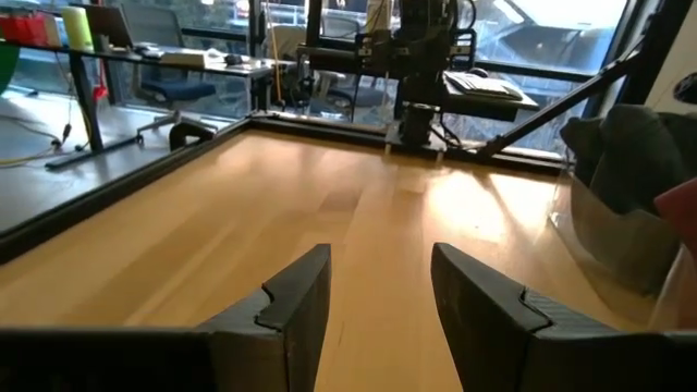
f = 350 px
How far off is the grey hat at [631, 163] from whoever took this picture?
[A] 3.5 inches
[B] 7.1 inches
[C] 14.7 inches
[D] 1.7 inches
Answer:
C
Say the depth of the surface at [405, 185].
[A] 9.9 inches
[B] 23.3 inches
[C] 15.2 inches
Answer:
B
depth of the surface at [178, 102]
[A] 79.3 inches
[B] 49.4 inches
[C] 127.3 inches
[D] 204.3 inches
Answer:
C
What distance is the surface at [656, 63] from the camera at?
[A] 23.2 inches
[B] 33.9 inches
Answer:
A
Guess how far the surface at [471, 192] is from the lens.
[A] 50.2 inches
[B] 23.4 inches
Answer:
B
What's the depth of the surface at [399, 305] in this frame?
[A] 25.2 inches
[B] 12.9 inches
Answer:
B
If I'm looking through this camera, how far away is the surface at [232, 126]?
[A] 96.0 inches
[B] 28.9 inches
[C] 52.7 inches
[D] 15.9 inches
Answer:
B
